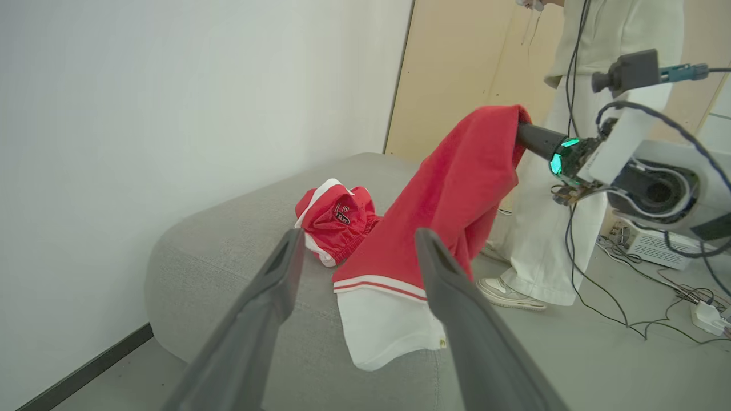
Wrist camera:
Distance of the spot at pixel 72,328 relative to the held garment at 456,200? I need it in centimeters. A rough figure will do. 68 cm
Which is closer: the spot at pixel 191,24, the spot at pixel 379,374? the spot at pixel 379,374
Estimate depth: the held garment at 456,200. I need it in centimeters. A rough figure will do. 26 cm
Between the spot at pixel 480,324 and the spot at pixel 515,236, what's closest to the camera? the spot at pixel 480,324
